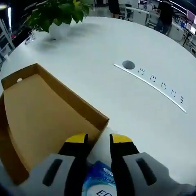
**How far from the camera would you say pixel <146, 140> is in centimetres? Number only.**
15

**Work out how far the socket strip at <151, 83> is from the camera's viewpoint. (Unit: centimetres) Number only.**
21

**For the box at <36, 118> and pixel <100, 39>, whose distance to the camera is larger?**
pixel <100, 39>

